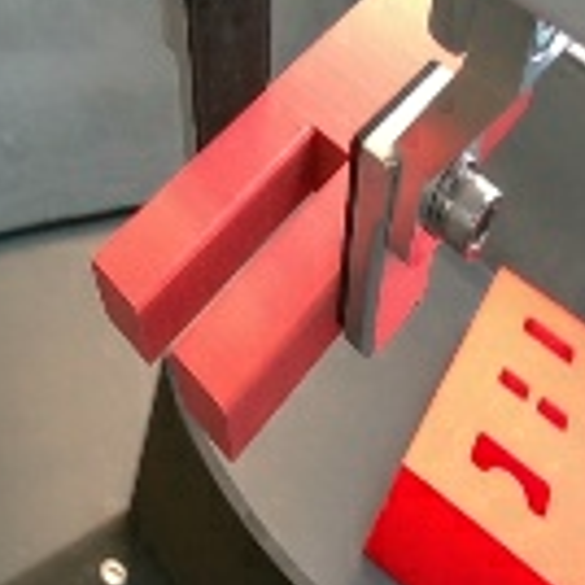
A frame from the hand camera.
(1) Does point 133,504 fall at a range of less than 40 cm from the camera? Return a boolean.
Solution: true
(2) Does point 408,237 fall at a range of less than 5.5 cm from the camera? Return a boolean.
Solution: false
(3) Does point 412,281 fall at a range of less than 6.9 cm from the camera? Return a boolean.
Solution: false
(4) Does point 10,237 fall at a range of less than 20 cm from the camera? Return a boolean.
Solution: false
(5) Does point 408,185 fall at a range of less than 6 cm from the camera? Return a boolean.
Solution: false
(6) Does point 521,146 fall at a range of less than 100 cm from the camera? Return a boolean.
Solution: true
